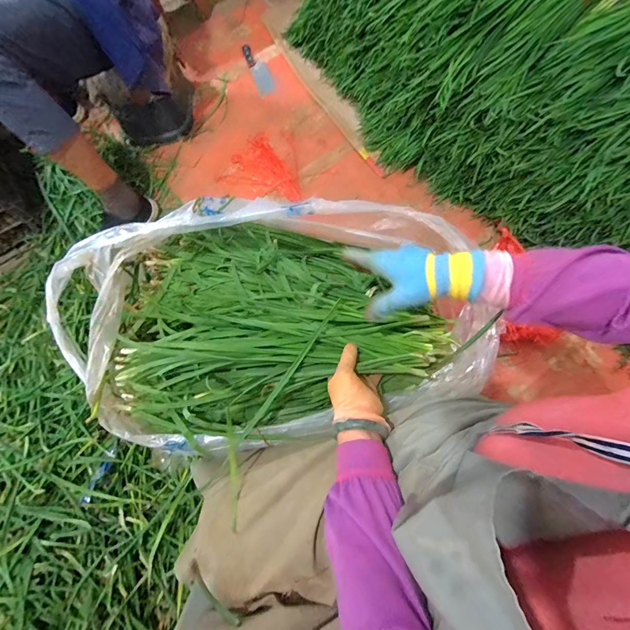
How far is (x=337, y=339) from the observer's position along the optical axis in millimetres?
465

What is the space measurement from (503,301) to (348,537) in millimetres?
290

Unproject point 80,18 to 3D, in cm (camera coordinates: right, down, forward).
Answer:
(-52.2, -66.0, 68.6)

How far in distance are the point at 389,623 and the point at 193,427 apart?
1.001 ft

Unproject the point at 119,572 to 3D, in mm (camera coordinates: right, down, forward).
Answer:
(-397, 524, 627)

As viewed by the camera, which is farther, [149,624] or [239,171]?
[239,171]

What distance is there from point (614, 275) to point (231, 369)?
451mm

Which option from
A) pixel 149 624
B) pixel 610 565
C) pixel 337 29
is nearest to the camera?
pixel 610 565

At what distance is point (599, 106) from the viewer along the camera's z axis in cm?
67.5

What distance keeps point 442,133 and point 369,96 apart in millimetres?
285

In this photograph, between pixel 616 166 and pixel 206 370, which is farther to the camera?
pixel 616 166

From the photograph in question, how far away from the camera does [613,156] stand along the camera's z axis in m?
0.677

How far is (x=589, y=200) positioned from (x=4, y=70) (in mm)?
1262

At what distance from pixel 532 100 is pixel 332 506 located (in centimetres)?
96.0

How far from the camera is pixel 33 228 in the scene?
0.915 metres

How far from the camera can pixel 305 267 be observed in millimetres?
555

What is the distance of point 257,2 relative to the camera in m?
1.278

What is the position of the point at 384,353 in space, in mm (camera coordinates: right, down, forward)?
(103, 58, 459)

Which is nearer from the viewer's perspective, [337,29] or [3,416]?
[3,416]

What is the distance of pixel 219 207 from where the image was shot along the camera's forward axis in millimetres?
504

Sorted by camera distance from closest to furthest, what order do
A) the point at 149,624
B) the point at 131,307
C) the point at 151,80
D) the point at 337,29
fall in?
1. the point at 131,307
2. the point at 149,624
3. the point at 151,80
4. the point at 337,29

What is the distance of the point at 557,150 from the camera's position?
72.9 cm

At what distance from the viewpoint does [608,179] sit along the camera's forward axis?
26.93 inches
